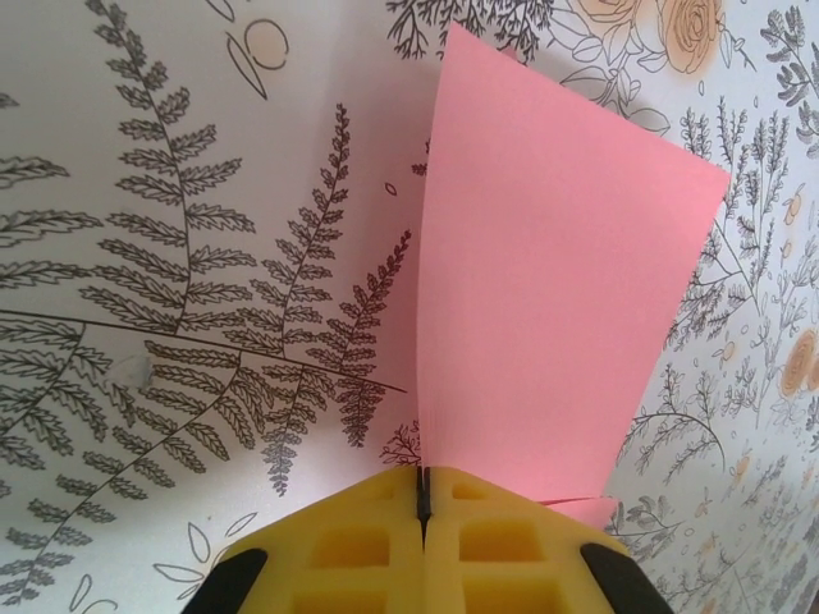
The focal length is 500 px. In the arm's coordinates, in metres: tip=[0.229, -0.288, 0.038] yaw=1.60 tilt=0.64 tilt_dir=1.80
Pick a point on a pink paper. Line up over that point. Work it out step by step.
Pink paper: at (567, 218)
Spot straight below the gripper: (357, 432)
Error right in the image ~ 0.057 m
Error up in the image ~ 0.043 m
Image right, in the arm's axes = (cos(yaw), sin(yaw)) = (cos(1.60), sin(1.60)) = (-0.029, 1.000)
Image up, in the arm's axes = (-sin(yaw), cos(yaw)) = (-1.000, -0.029)
Move = error right * image right + error up * image up = 0.057 * (-0.029, 1.000) + 0.043 * (-1.000, -0.029) = (-0.045, 0.056) m
New position = tip + move = (0.229, -0.288) + (-0.045, 0.056) = (0.184, -0.232) m
Length of the move = sqrt((-0.045)**2 + 0.056**2) = 0.072 m
Lined up already (within 0.02 m)? 0.072 >= 0.02, so no
